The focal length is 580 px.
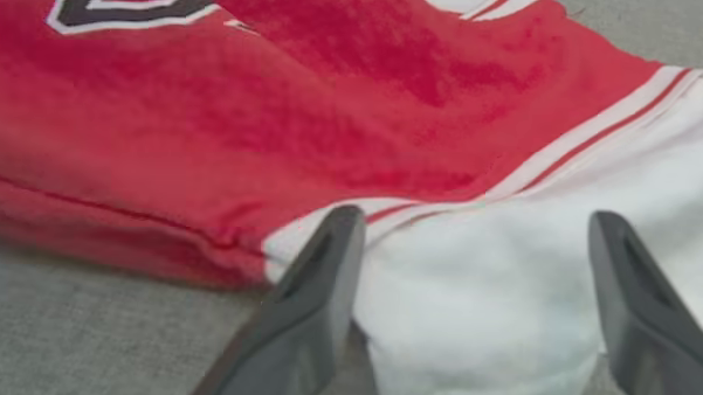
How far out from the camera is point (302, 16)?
196 mm

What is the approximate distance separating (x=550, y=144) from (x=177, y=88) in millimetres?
110

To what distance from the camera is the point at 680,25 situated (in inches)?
9.45

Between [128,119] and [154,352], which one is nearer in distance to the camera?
[154,352]

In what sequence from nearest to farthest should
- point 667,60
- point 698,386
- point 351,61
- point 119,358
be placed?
point 698,386, point 119,358, point 351,61, point 667,60

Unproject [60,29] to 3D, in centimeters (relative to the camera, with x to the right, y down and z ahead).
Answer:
(-7.9, -4.7, 17.8)

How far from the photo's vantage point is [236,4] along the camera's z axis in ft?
0.66

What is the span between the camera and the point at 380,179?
16.6 centimetres

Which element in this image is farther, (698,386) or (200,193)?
(200,193)

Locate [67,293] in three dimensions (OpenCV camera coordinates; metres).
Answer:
(-0.064, 0.022, 0.148)

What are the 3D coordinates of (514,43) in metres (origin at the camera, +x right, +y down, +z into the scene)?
(0.057, -0.055, 0.195)

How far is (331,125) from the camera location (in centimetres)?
16.8

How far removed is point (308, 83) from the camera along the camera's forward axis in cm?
17.1

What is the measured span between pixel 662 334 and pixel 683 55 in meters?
0.19

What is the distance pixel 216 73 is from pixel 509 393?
116mm

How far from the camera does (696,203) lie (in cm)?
13.5

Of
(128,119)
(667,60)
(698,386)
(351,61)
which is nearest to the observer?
(698,386)

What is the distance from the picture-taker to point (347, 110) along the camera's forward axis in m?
0.17

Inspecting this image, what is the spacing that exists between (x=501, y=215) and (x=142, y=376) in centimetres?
8.6

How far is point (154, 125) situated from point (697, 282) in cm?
15.4

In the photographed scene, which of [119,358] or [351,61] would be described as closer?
[119,358]

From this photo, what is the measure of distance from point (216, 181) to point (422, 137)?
0.202 feet

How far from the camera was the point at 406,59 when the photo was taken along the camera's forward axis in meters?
0.19
